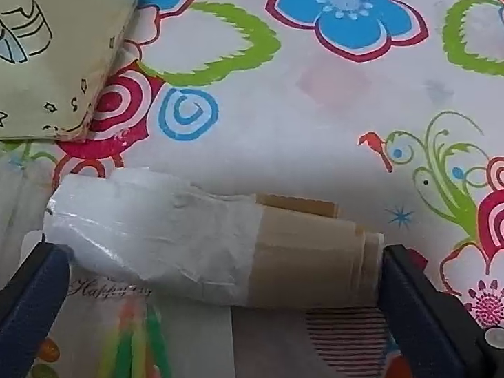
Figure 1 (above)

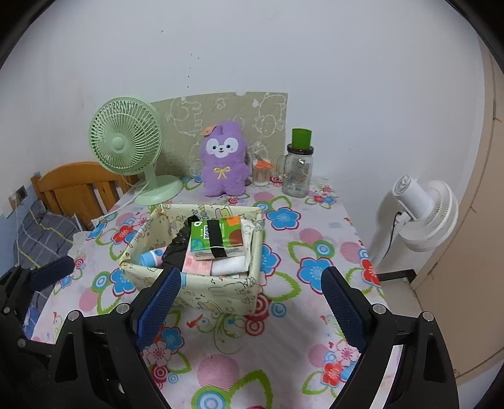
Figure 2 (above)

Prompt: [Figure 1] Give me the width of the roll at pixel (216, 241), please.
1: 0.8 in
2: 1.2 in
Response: 2

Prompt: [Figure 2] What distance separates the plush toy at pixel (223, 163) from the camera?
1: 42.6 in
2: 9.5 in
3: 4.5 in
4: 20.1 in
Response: 4

